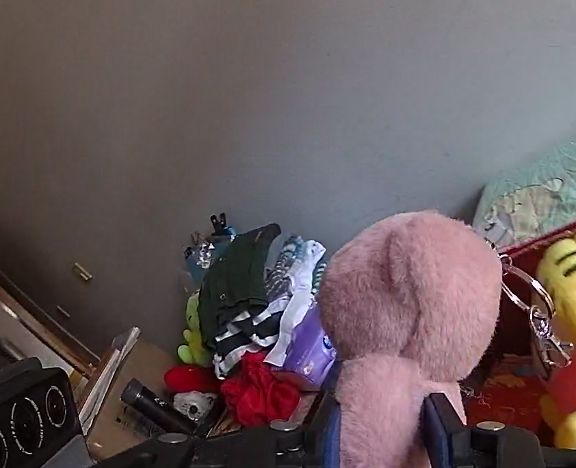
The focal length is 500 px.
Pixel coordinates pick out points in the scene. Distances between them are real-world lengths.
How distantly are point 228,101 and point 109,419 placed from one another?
2.878ft

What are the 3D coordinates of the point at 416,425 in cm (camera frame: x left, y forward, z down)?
(-3.2, 12.1, 4.9)

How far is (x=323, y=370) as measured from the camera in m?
0.766

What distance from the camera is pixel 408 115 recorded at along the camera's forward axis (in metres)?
0.800

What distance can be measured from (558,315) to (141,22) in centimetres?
92.4

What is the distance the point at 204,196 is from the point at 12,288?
1924mm

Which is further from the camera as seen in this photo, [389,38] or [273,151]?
[273,151]

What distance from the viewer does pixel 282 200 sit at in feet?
3.520

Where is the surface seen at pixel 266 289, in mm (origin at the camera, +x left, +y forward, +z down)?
(39, 898, 96)

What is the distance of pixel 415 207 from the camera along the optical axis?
0.916 m

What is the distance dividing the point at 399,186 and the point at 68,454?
31.32 inches

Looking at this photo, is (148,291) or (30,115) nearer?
(30,115)

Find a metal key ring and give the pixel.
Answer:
[542,314]

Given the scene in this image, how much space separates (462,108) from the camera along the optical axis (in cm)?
74.1

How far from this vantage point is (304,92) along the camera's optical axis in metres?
0.865

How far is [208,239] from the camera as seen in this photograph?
1234 mm

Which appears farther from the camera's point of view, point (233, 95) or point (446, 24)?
point (233, 95)

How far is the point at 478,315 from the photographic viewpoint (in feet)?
0.466
